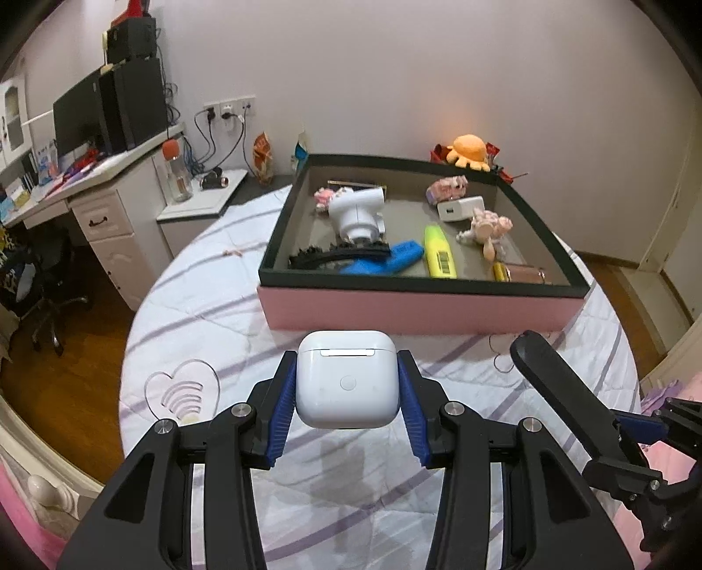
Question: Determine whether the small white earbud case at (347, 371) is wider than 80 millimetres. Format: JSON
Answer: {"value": false}

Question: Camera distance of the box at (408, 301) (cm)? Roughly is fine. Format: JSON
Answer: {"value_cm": 18}

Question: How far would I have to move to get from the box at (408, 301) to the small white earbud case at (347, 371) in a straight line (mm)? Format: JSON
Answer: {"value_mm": 91}

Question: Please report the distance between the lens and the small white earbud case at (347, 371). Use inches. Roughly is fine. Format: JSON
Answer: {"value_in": 4}

